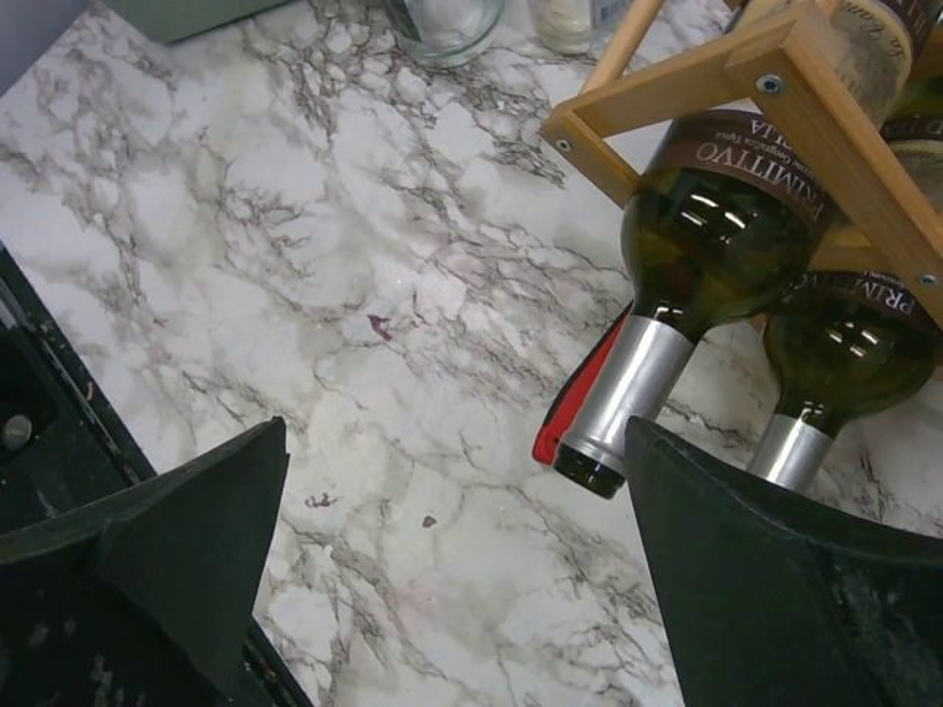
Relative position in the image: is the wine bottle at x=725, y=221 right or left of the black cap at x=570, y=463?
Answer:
right
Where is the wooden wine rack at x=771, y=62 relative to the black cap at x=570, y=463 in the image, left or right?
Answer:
right
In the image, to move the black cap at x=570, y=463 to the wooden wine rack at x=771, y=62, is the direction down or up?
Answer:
up
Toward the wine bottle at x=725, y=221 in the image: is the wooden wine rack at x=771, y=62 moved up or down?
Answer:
down
